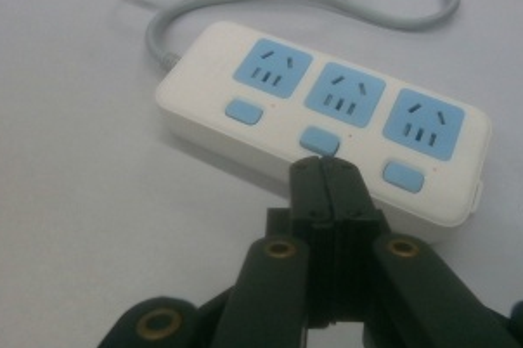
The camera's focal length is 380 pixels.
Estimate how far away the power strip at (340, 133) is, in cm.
18.9
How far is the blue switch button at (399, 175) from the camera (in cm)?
17.1
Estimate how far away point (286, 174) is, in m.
0.187
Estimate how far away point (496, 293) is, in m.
0.174
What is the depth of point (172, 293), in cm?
17.6
